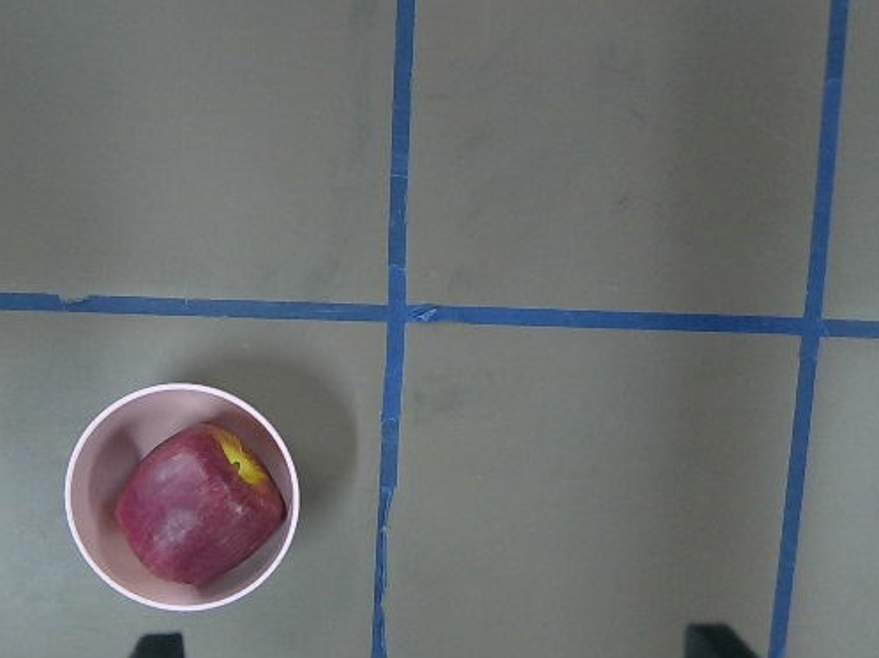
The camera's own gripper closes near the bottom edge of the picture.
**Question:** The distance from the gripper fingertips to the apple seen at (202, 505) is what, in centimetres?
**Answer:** 26.3 centimetres, roughly.

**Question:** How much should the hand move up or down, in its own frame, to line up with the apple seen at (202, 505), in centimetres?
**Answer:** Shift 4.3 centimetres down.

